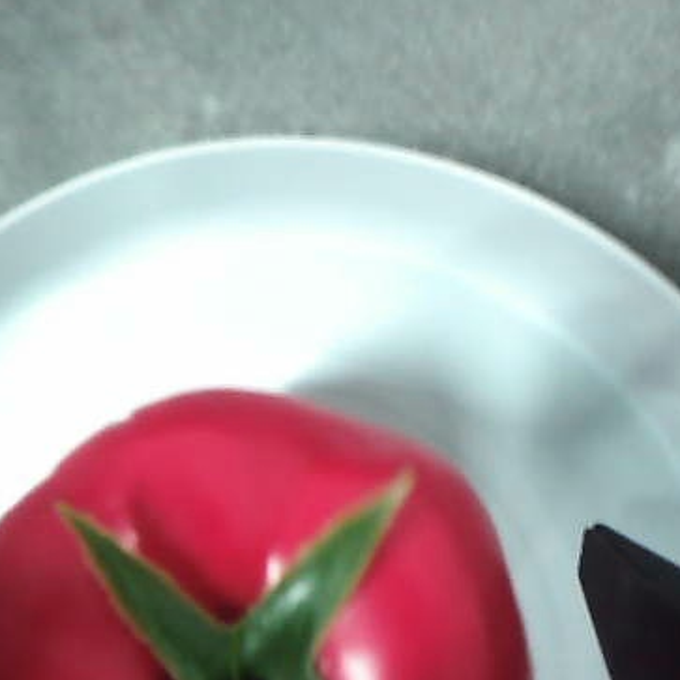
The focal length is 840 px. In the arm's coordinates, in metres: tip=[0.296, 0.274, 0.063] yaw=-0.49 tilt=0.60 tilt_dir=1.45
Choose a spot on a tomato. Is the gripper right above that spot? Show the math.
Tomato: pixel (248, 598)
Spot straight below the gripper: (276, 554)
Gap right in the picture ≈ 0.005 m, ignoring height (the point only appears left of the landing spot because of the viewpoint)
Gap up in the picture ≈ -0.002 m
Picture right, in the arm's axes = (cos(yaw), sin(yaw)) = (cos(-0.49), sin(-0.49)) = (0.882, -0.471)
Picture up, in the arm's axes = (-sin(yaw), cos(yaw)) = (0.471, 0.882)
Move = gap right × picture right + gap up × picture up = 0.005 × (0.882, -0.471) + (-0.002) × (0.471, 0.882) = (0.003, -0.004) m
New position = tip + move = (0.296, 0.274) + (0.003, -0.004) = (0.299, 0.270) m
Length of the move = √(0.003² + (-0.004)²) = 0.005 m
Lined up (within 0.02 m)? 0.005 < 0.02, so yes
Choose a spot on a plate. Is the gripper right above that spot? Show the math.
Plate: pixel (407, 289)
Spot straight below the gripper: (276, 554)
Gap right in the picture ≈ 0.018 m
Gap up in the picture ≈ 0.046 m
Picture right, in the arm's axes = (cos(yaw), sin(yaw)) = (cos(-0.49), sin(-0.49)) = (0.882, -0.471)
Picture up, in the arm's axes = (-sin(yaw), cos(yaw)) = (0.471, 0.882)
Move = gap right × picture right + gap up × picture up = 0.018 × (0.882, -0.471) + 0.046 × (0.471, 0.882) = (0.038, 0.032) m
New position = tip + move = (0.296, 0.274) + (0.038, 0.032) = (0.334, 0.306) m
Length of the move = √(0.038² + 0.032²) = 0.050 m
Lined up (within 0.02 m)? 0.050 ≥ 0.02, so no
